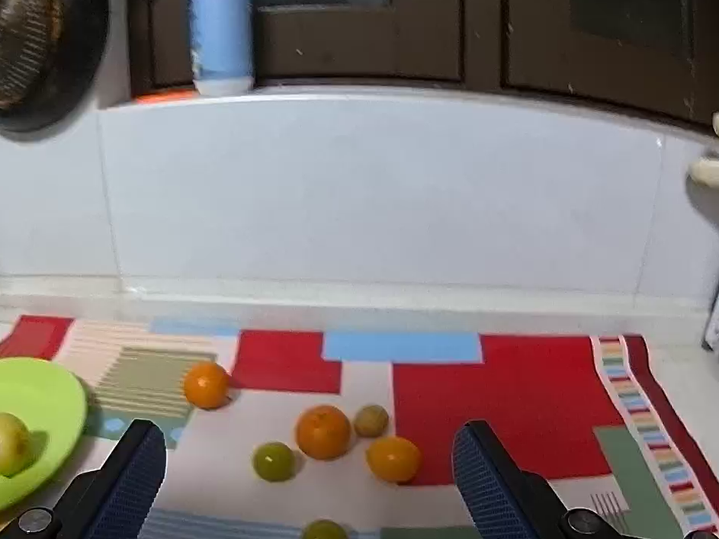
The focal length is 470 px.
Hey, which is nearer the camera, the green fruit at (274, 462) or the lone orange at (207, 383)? the green fruit
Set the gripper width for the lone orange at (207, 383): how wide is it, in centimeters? about 4.4 cm
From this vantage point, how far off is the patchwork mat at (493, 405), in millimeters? about 381 mm
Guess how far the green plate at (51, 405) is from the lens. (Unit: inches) about 14.5 in
